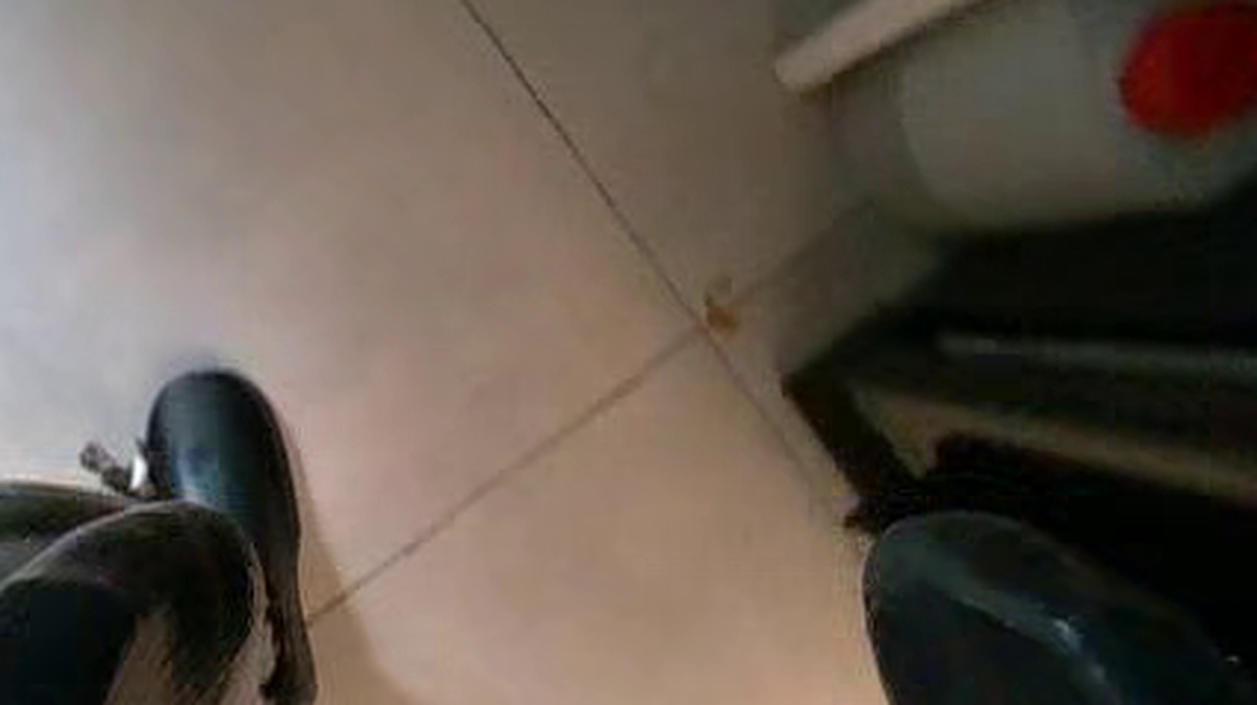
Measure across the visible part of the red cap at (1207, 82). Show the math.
Real size ~ 4.4 cm
Opposite edges: (1175, 10), (1227, 126)
Apparent size = sqrt((1227 - 1175)**2 + (126 - 10)**2) = 127 px
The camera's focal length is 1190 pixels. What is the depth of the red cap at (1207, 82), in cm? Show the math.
Distance from the camera = focal length * real size / apparent size = 1190 * 4.4 / 127 = 41.2 cm
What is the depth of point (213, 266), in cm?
61.2
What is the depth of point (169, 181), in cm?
60.4
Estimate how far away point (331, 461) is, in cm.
63.1
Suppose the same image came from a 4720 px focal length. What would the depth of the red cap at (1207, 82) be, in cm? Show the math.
Distance from the camera = focal length * real size / apparent size = 4720 * 4.4 / 127 = 163.5 cm
